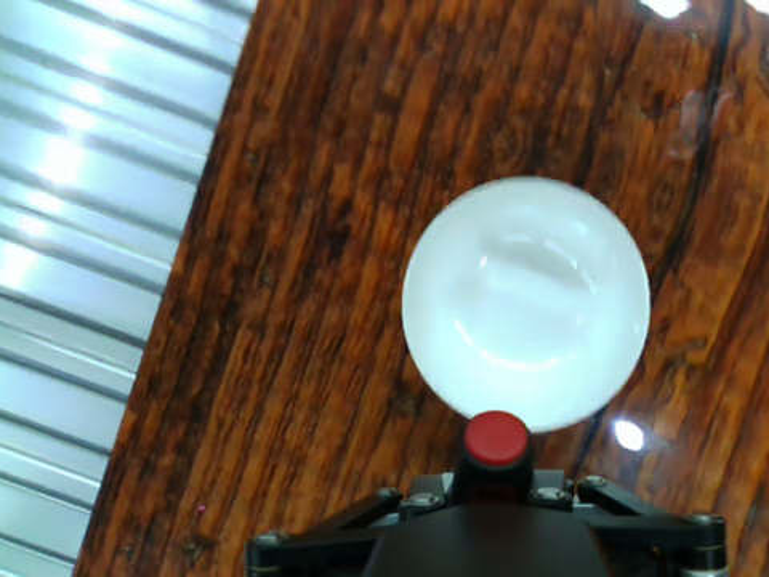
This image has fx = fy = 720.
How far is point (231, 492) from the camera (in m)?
0.51
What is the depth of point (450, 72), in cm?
52.0
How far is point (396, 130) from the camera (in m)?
0.52
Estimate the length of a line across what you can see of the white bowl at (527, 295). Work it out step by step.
Actual size ≈ 15.6 cm
Opposite edges: (405, 276), (646, 328)
Apparent size = √((646 − 405)² + (328 − 276)²) = 247 px
